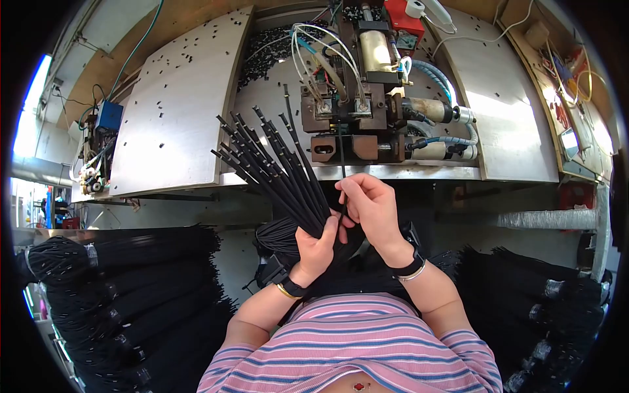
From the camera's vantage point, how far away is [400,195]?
585mm

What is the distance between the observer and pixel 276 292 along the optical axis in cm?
33.6

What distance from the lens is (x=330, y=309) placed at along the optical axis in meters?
0.341

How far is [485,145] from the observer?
0.285 m

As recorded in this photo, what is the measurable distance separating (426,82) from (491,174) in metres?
0.294

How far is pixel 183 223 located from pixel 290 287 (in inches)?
49.36

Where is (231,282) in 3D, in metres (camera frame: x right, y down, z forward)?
(-0.544, 0.503, 1.082)

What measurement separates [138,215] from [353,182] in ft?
6.059

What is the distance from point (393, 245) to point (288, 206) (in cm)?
15.5

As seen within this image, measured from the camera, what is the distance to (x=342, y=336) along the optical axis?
21.8 centimetres

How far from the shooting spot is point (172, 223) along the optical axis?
3.964 ft

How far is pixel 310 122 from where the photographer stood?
26.7 centimetres

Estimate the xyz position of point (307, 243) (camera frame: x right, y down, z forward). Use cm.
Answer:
(-1.8, 6.6, 30.4)

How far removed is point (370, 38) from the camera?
0.792 ft

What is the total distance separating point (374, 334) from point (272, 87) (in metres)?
0.562

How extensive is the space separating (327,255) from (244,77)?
0.515 meters

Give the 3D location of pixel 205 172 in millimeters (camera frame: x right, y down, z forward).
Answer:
(-218, -55, 337)

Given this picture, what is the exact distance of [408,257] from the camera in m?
0.276
